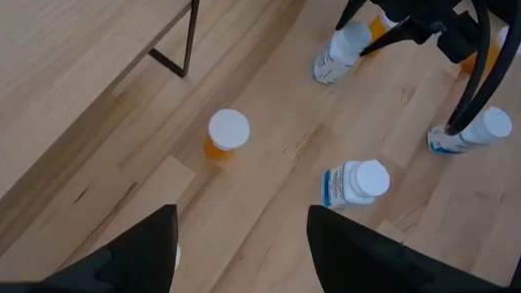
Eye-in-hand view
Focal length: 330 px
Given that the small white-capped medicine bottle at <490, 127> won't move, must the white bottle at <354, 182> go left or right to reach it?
right
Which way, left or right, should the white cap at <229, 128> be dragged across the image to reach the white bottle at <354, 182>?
right
